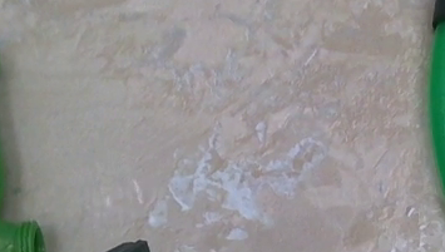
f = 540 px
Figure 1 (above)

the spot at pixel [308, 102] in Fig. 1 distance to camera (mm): 237
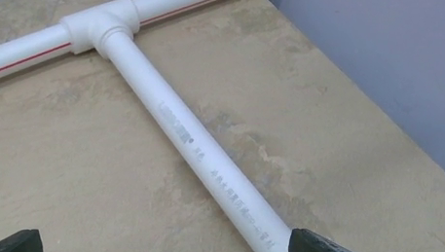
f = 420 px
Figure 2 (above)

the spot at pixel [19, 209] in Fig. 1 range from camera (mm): 229
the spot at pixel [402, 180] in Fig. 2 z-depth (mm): 312
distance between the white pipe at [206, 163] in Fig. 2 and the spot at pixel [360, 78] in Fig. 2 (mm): 199
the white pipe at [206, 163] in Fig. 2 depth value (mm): 275
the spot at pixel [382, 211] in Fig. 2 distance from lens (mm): 292
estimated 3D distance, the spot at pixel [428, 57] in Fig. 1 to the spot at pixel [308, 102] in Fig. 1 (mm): 61
